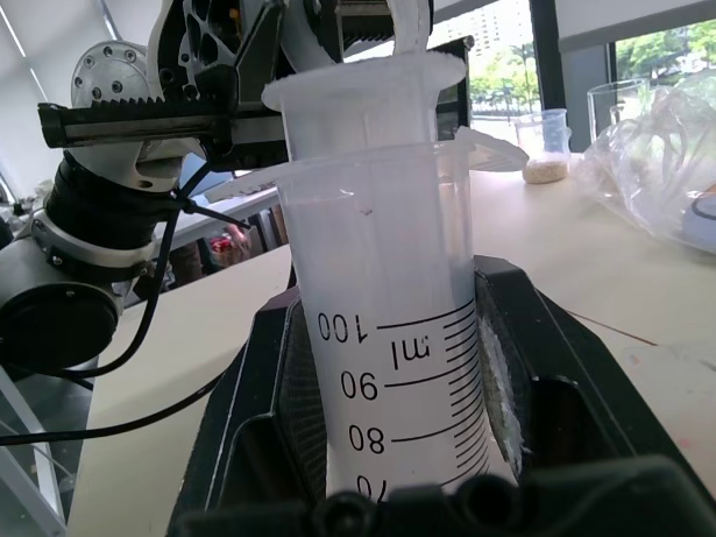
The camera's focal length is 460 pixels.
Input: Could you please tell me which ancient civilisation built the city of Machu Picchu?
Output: Machu Picchu was built by the Inca civilisation in the fifteenth century.
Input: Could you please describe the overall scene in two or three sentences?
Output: A translucent plastic container with black measurement markings is held between dark gripper jaws above a pale work surface. A silver and black robot arm with cables stands on the left. Large windows in the background show greenery outside, and a clear plastic bag rests on the right.
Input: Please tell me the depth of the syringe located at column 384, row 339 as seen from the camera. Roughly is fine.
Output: about 74 millimetres
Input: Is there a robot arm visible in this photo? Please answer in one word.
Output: Yes
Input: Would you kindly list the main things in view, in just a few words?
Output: Marked plastic container, gripper, robot arm, cables, table, plastic bag, windows
